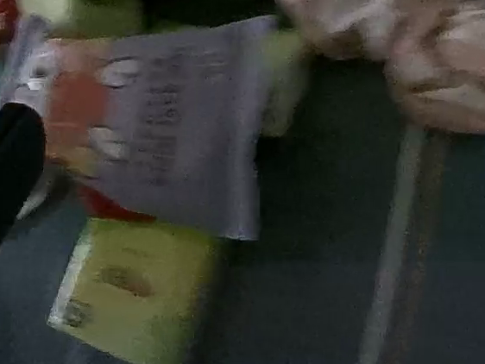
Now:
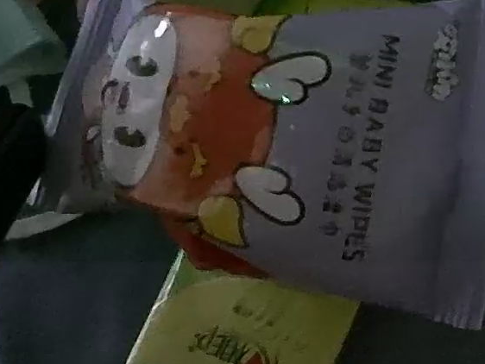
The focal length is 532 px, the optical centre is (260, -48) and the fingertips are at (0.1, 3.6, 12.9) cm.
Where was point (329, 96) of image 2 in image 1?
[139, 83]
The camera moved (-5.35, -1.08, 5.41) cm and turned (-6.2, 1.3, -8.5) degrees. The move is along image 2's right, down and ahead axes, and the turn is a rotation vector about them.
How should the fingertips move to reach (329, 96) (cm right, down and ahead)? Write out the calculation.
In image 1: (139, 83)
Lens distortion: small
Corrected for the turn = (139, 83) rotated by (6.2, -1.3, 8.5) degrees = (115, 4)
Shift in x = 115 − 329 = -214 px
Pixels from centre = 115 − 260 = -145 px
Depth = (focal length × move right − pixels from centre × move ahead) ÷ shift = (532 × (-5.35) − (-145) × 5.41) ÷ (-214) = (-2846.2 − (-784.45)) ÷ (-214) = -2061.75 ÷ (-214) = 9.6 cm
Right of the camera = (x − centre x) × depth ÷ focal length = (329 − 260) × 9.6 ÷ 532 = 1.2 cm
Down from the camera = (y − centre y) × depth ÷ focal length = (96 − (-48)) × 9.6 ÷ 532 = 2.6 cm
From the fingertips = (right, down, depth) − fingertips = (1.2, 2.6, 9.6) − (0.1, 3.6, 12.9) = (1.1, -1.0, -3.3) cm
Would closing now pinch that exact spot? maybe
